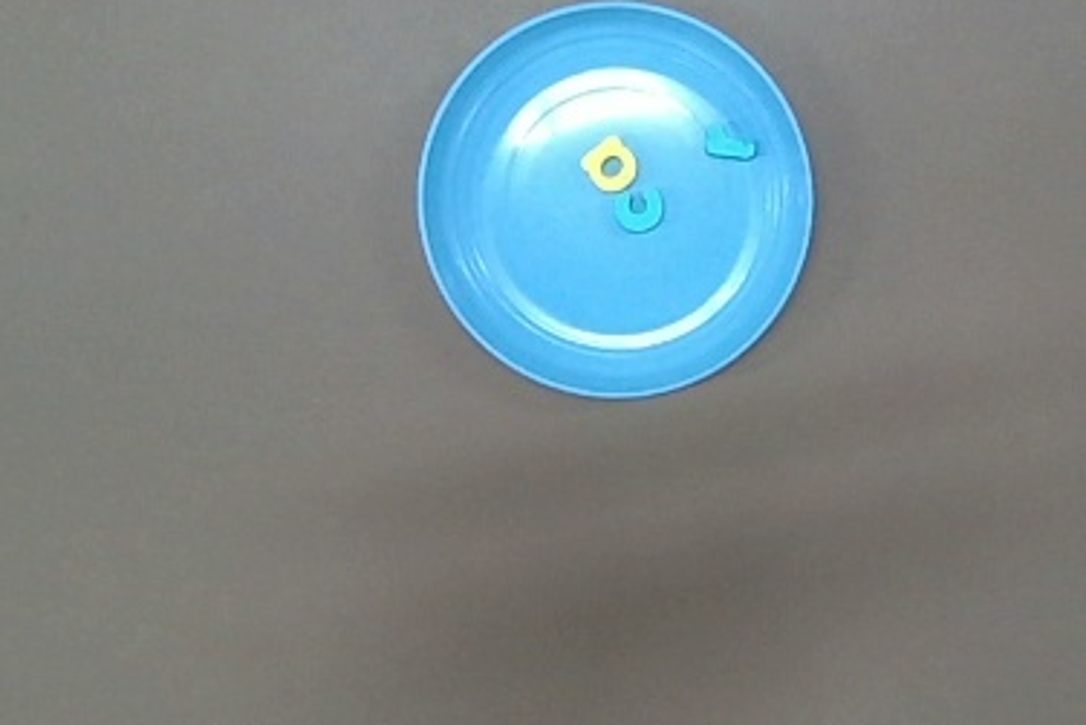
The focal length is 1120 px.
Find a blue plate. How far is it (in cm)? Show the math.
Pixel: (616, 168)
Endpoints: (420, 200), (813, 200)
Size in the image = 813 - 420 = 393 px
Real size ≈ 19.6 cm
Distance = focal length · real size / size in the image = 1120 · 19.6 / 393 = 55.9 cm
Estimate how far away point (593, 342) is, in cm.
58.4
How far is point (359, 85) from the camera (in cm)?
57.0
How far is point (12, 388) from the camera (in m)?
0.59
